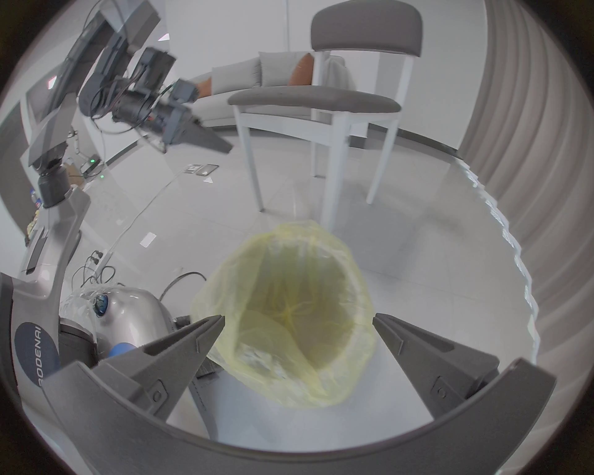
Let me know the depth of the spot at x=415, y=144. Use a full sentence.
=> The estimated depth of the spot at x=415, y=144 from the camera is 52.1 in.
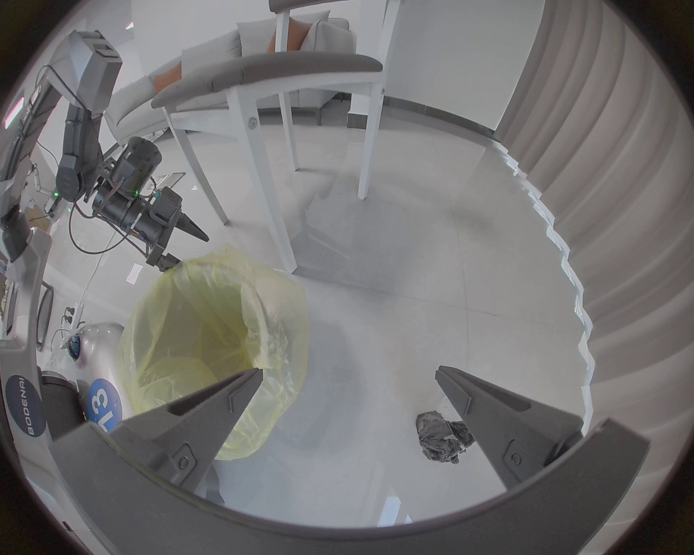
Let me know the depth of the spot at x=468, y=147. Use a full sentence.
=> The estimated depth of the spot at x=468, y=147 from the camera is 40.3 in.
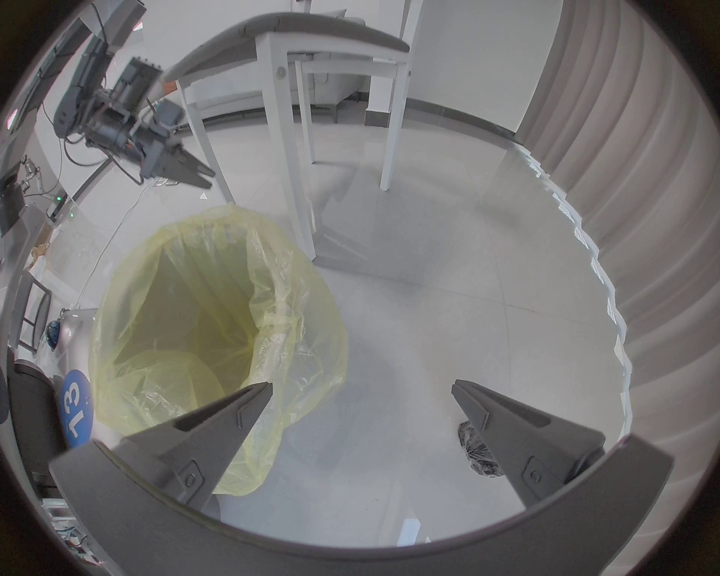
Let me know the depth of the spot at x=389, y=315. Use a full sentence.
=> The estimated depth of the spot at x=389, y=315 from the camera is 15.8 in.
